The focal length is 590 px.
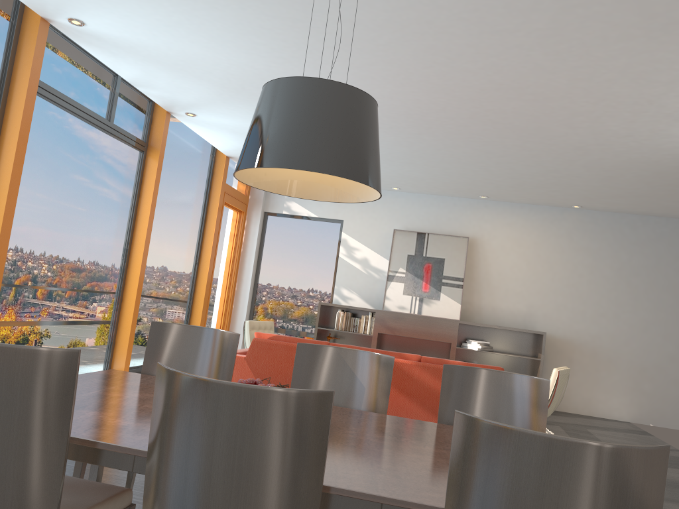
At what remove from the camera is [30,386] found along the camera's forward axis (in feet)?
4.95

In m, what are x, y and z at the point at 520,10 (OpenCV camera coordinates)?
(1.14, -1.50, 3.70)

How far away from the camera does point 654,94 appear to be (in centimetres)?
466

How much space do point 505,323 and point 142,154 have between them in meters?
5.92

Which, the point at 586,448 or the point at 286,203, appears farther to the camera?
the point at 286,203

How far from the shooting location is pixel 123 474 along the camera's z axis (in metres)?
3.51

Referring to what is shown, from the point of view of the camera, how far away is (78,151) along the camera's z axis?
5707mm

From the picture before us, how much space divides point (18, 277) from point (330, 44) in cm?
332

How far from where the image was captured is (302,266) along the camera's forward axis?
393 inches

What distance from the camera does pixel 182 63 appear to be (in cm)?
534

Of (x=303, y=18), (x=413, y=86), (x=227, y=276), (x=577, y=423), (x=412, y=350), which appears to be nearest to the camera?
(x=303, y=18)

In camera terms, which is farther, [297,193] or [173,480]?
[297,193]

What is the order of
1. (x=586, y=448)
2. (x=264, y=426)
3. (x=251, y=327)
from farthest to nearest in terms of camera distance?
(x=251, y=327) > (x=264, y=426) > (x=586, y=448)

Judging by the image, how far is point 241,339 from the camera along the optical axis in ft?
32.2

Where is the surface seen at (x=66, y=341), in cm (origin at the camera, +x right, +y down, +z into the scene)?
(-272, 92, 587)

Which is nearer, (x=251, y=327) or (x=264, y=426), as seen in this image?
(x=264, y=426)

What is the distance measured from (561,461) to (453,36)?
3526 mm

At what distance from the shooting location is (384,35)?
4.27m

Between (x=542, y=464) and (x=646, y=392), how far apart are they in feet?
28.9

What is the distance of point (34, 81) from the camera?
187 inches

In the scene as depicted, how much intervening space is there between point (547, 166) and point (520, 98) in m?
2.24

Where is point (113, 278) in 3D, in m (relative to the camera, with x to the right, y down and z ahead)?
(-2.52, 0.33, 6.55)

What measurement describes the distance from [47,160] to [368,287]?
556cm
